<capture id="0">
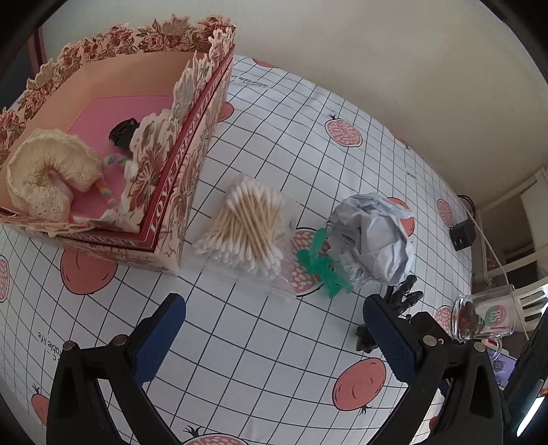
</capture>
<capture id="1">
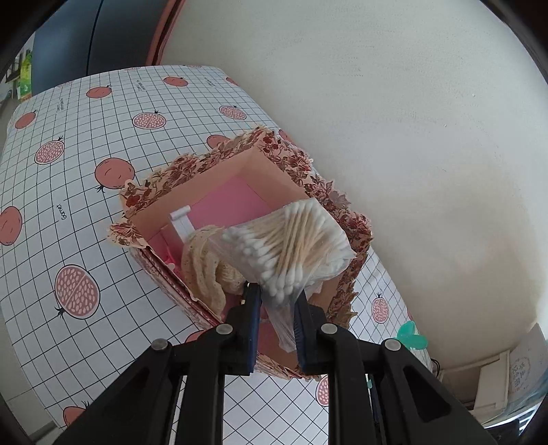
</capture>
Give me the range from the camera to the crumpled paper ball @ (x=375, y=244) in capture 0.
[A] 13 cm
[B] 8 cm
[A] 13 cm
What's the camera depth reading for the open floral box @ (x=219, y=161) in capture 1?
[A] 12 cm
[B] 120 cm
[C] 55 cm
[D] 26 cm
[D] 26 cm
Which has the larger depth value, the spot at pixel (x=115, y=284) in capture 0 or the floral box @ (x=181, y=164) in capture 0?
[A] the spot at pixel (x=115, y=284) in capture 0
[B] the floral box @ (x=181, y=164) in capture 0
[A] the spot at pixel (x=115, y=284) in capture 0
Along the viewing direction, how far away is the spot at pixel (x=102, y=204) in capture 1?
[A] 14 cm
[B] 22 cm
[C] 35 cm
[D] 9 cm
[B] 22 cm
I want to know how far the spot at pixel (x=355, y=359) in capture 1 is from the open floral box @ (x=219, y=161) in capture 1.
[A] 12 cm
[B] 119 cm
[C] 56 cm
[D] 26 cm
[D] 26 cm
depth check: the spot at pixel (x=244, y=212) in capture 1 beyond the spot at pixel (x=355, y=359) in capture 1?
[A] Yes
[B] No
[A] Yes
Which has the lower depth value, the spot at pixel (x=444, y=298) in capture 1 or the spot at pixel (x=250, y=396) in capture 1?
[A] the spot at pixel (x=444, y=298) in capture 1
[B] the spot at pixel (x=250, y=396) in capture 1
[B] the spot at pixel (x=250, y=396) in capture 1
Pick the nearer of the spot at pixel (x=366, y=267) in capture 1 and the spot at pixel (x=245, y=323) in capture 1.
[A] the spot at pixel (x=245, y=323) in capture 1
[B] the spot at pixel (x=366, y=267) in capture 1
[A] the spot at pixel (x=245, y=323) in capture 1
